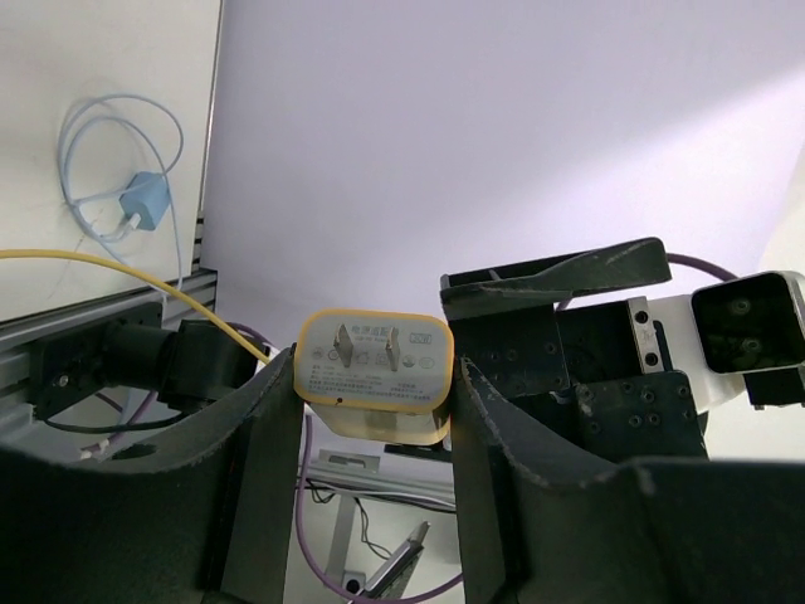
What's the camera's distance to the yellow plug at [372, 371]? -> It's about 12.6 cm away.
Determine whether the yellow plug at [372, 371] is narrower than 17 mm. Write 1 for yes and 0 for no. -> 0
